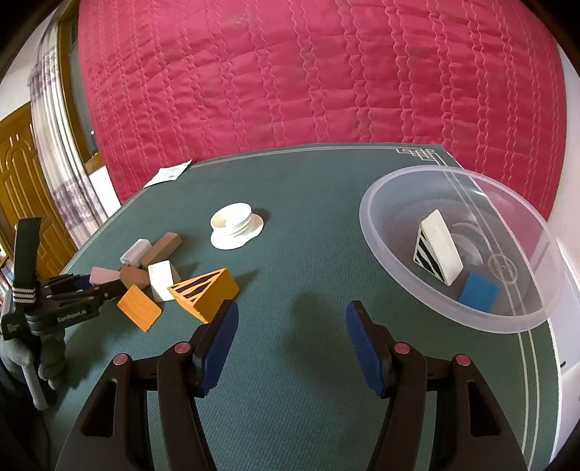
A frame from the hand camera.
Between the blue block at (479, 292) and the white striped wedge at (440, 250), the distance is 46 mm.
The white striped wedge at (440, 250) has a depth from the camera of 145 mm.
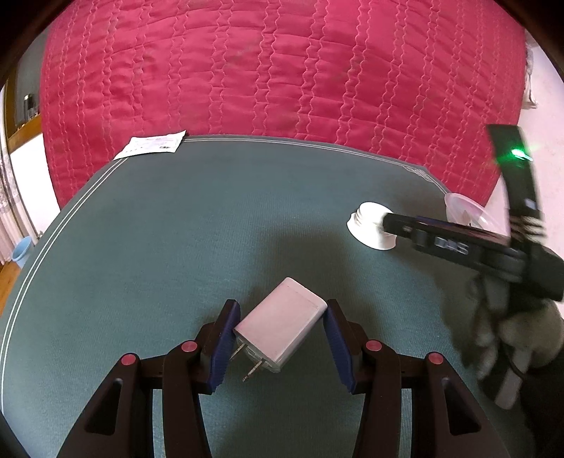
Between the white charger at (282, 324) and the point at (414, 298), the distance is 146 mm.
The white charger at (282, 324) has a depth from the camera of 101 mm.
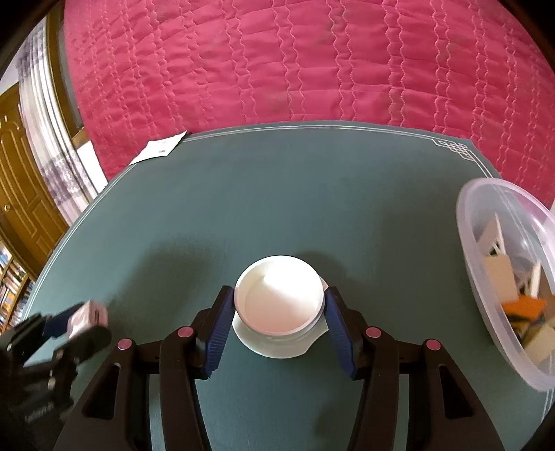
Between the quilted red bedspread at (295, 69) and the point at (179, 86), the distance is 270 mm.
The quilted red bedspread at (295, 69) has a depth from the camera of 314 mm.
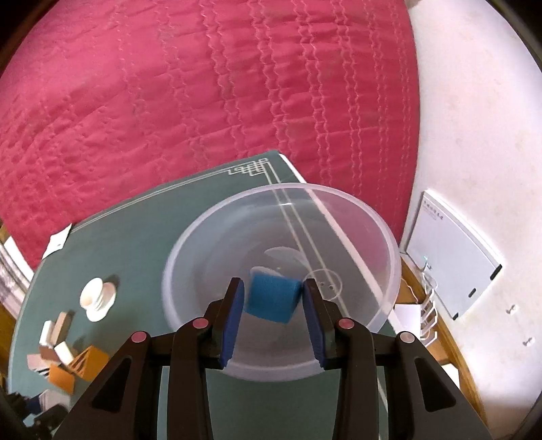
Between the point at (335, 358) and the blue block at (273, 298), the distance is 57 mm.
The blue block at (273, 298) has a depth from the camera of 116 mm.
